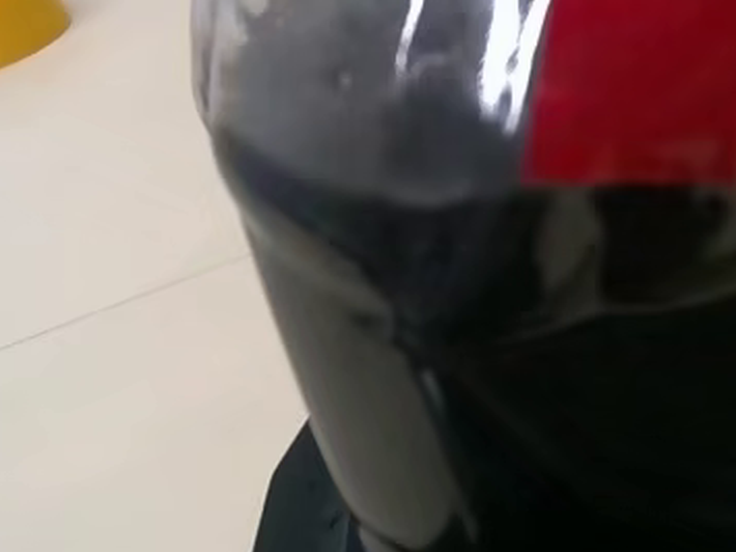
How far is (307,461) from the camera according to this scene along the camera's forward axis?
0.244ft

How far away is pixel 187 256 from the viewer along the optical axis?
0.861 ft

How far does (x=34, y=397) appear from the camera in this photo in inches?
9.10

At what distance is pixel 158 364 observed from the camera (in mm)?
227

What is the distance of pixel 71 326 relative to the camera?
0.821 ft

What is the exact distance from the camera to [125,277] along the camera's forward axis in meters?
0.263
